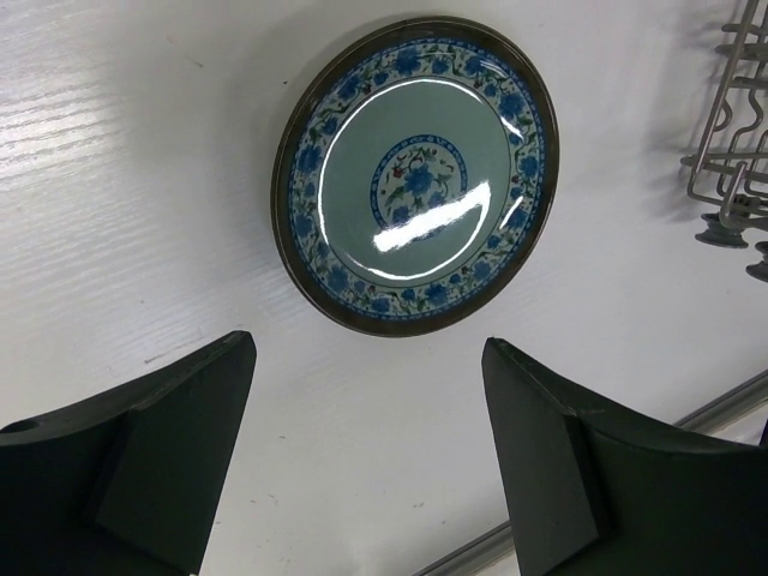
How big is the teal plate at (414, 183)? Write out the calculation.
Actual size ≈ 14.7 cm
Edges: (341, 323), (488, 29)
Apparent size = √((488 - 341)² + (323 - 29)²) = 329 px
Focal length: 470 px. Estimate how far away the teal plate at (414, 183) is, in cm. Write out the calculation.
Distance = focal length · actual size / apparent size = 470 · 14.7 / 329 = 21.0 cm
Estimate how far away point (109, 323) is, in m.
0.217
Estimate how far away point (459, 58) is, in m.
0.207
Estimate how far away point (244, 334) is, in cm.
14.3
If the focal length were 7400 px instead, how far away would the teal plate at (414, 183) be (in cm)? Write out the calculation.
Distance = focal length · actual size / apparent size = 7400 · 14.7 / 329 = 330.6 cm
